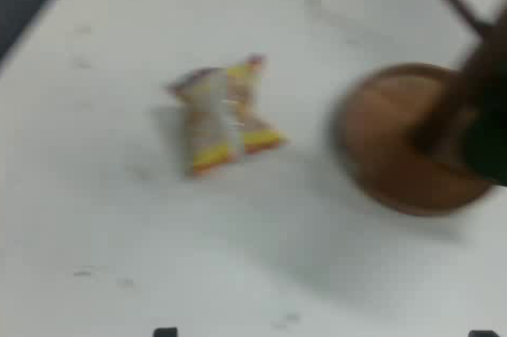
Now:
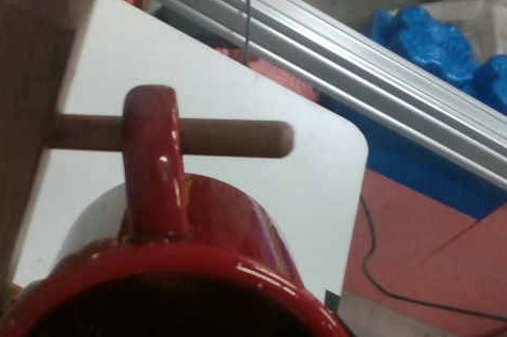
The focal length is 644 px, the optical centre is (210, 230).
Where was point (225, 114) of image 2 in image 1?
out of view
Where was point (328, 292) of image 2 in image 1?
out of view
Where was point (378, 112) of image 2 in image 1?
out of view
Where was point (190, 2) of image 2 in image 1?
out of view
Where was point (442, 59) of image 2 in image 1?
out of view
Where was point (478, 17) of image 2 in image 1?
out of view
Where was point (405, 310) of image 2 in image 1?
out of view
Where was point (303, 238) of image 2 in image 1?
out of view
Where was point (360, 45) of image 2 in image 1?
out of view
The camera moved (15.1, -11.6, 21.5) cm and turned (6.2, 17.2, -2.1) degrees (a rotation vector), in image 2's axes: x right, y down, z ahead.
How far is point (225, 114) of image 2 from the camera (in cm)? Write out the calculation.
Match in image 1: out of view, so can't triangulate
Depth by eye ≈ 59.2 cm
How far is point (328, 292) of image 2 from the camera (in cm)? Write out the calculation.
Match in image 1: out of view, so can't triangulate
Depth by eye ≈ 53.5 cm
